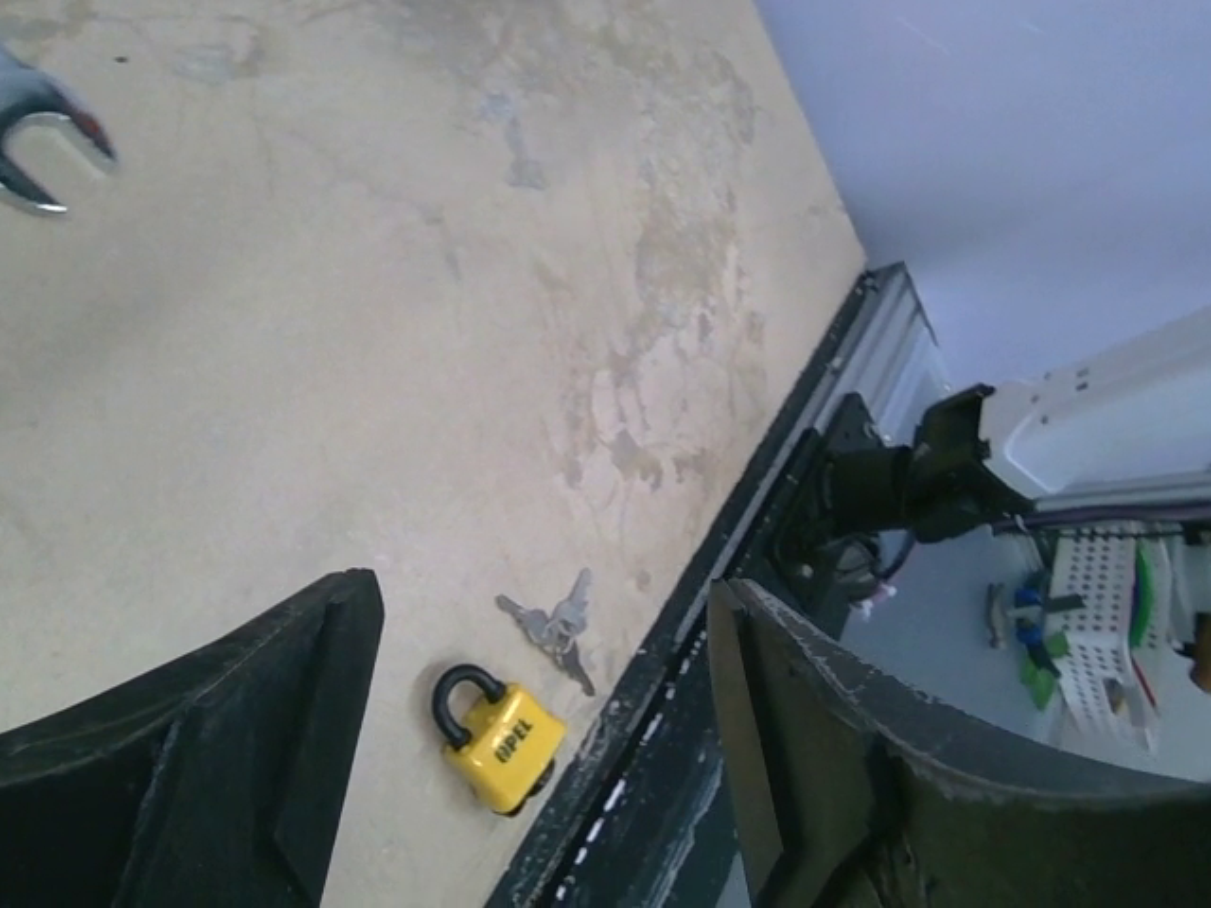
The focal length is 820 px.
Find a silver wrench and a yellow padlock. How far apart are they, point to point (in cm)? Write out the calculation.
Silver wrench: at (0, 93), depth ~ 27.2 cm
Yellow padlock: at (502, 742), depth ~ 36.3 cm
Gap in the image plane ~ 29.7 cm
Depth gap = 36.3 - 27.2 = 9.1 cm
Distance = sqrt(gap in the image plane**2 + depth gap**2) = sqrt(29.7**2 + 9.1**2) = 31.1 cm
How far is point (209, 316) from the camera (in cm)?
32.0
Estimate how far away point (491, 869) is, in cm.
38.1
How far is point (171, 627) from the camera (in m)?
0.296
